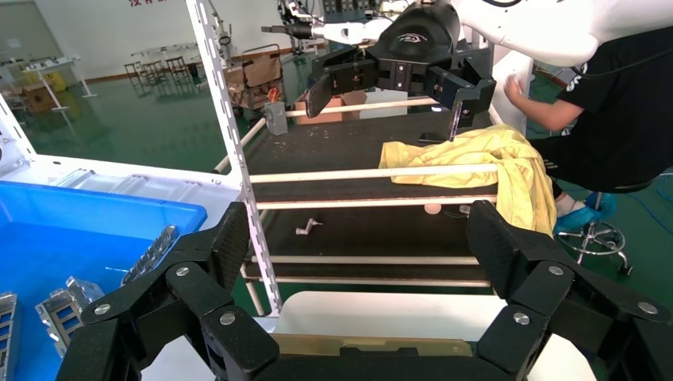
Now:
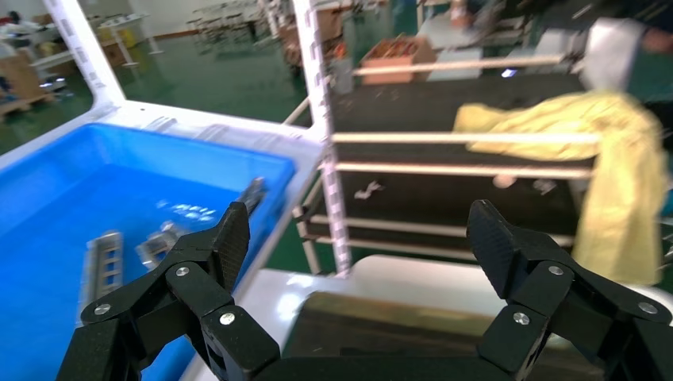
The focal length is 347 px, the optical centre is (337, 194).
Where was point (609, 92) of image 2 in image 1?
[504, 127]
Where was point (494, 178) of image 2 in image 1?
[424, 206]
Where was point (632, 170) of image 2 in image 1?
[527, 192]
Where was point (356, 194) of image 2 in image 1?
[297, 231]
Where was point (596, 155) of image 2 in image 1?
[498, 182]
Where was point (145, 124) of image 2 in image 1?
[59, 177]
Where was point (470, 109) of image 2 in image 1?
[391, 146]
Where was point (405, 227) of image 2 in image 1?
[344, 259]
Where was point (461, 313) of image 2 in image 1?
[380, 339]
